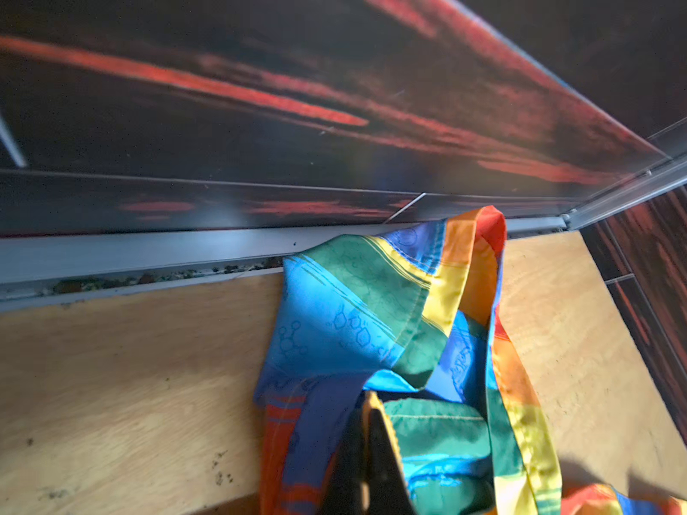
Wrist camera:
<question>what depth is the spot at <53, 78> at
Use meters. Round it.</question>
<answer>0.07 m or so.</answer>
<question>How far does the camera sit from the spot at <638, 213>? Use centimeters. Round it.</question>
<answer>About 50 cm.</answer>
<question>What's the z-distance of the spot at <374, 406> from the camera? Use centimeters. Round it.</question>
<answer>Somewhere near 9 cm.</answer>
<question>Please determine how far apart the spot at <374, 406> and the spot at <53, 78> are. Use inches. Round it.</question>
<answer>~5 in</answer>
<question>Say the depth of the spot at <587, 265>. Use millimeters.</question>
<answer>The depth is 516 mm.</answer>
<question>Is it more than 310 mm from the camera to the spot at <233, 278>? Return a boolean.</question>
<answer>False</answer>
